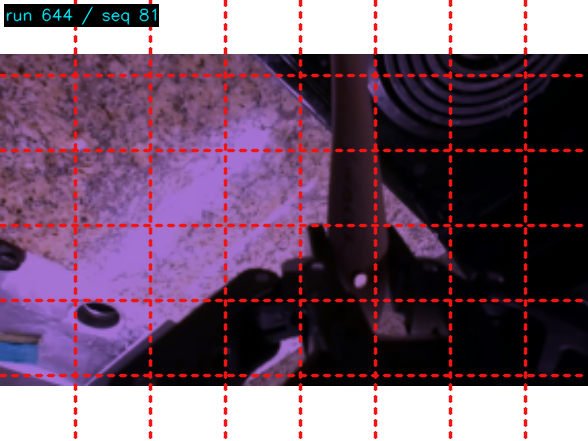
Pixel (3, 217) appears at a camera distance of 18 in.
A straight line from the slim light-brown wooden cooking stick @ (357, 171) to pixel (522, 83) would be 13 in long.
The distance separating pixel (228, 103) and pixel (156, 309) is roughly 14 in.
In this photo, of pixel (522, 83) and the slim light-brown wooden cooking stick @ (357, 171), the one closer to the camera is the slim light-brown wooden cooking stick @ (357, 171).
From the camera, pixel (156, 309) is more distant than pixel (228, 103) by 7 in.
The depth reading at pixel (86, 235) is 20 in.
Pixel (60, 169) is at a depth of 17 in.
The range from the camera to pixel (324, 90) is 14 in.
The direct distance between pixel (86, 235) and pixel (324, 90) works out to 14 in.
